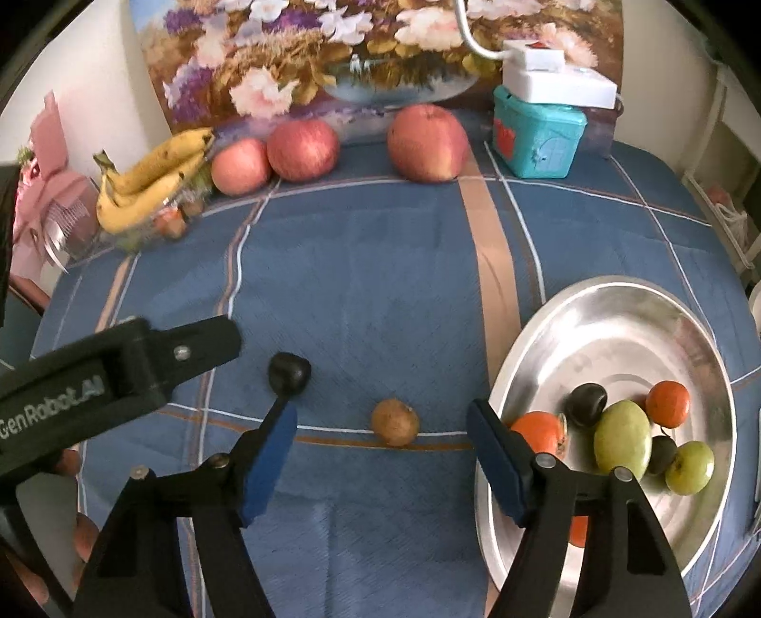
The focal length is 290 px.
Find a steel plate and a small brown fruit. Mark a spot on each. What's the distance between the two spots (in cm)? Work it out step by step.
Steel plate: pixel (619, 333), depth ≈ 16.0 cm
Small brown fruit: pixel (395, 421), depth ≈ 14.5 cm
Difference in the image plane ≈ 17.3 cm
Depth difference = 16.0 - 14.5 = 1.5 cm
Straight-line distance = √(difference in the image plane² + depth difference²) = √(17.3² + 1.5²) = 17.4 cm
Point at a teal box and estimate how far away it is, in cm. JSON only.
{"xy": [537, 138], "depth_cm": 19.8}
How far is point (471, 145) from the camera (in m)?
0.281
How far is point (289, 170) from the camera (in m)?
0.259
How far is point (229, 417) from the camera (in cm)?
17.7
